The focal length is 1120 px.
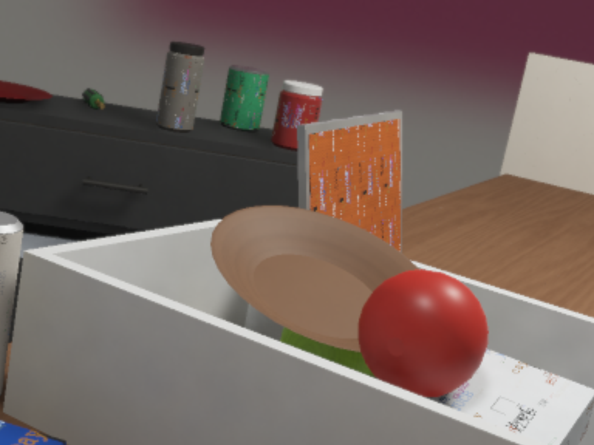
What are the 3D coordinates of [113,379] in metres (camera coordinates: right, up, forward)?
(-0.119, -0.102, 0.719)

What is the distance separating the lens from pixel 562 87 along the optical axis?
2334 mm

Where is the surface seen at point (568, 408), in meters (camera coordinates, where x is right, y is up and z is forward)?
(0.171, -0.118, 0.723)

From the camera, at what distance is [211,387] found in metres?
0.679

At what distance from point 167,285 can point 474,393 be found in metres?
0.274

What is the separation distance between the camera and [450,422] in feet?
1.969

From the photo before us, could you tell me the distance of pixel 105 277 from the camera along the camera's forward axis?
0.726m

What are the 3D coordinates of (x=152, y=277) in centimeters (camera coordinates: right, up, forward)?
(-11.3, -4.3, 86.5)

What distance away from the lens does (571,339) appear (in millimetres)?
859

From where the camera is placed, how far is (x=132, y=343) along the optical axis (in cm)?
70.8

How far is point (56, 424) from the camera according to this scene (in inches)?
29.49

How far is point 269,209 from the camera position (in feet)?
2.913

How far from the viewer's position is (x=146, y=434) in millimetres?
709
